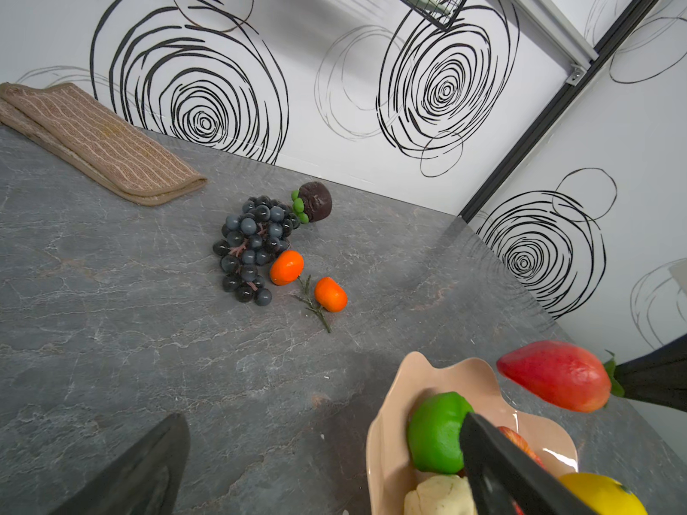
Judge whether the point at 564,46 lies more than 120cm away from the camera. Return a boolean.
false

